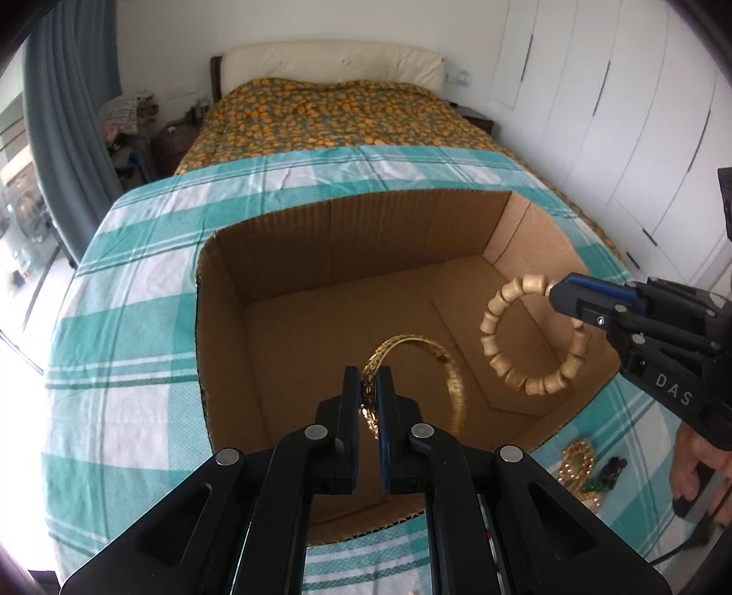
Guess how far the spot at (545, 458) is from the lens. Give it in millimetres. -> Close to 181 millimetres.
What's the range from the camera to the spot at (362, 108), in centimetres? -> That's 155 centimetres.
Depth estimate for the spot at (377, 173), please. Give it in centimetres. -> Looks like 44 centimetres.
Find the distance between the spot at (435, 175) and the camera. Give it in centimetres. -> Its depth is about 45 centimetres.
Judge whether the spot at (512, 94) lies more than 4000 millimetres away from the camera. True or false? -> false
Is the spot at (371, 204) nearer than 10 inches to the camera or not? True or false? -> true
